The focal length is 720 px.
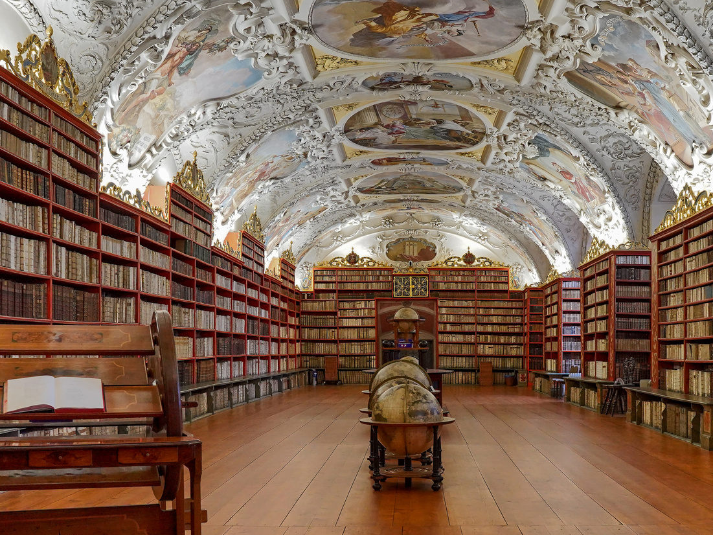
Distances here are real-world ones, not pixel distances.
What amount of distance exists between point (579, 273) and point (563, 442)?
9.42 m

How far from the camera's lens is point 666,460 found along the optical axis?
8184 millimetres

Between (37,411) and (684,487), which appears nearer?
(37,411)

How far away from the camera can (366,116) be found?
15668mm

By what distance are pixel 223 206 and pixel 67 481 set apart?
13.0 m

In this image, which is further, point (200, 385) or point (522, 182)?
point (522, 182)

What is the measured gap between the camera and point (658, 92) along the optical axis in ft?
35.2

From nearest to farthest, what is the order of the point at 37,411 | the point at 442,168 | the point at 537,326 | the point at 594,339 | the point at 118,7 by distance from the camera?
the point at 37,411, the point at 118,7, the point at 594,339, the point at 442,168, the point at 537,326

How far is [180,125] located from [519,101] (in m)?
6.24

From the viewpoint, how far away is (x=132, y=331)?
413cm

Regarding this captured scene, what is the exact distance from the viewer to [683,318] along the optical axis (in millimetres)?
11277

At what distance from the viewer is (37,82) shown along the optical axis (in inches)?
317

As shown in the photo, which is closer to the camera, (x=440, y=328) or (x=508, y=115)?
(x=508, y=115)

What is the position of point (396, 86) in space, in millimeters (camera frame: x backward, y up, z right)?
(-13954, 3480, 787)

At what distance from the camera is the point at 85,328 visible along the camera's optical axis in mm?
4109

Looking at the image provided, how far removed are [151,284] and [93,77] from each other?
3691mm

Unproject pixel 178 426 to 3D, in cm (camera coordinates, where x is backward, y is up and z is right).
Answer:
(-370, -81, -90)

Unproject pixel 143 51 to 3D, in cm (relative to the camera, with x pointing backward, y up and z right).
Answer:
(-952, 275, -270)

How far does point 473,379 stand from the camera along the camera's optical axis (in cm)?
2593

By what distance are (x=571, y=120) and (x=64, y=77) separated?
9.11 meters

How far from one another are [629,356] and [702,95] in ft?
21.9

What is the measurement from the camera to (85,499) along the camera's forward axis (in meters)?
6.19

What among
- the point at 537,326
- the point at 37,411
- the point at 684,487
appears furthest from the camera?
the point at 537,326
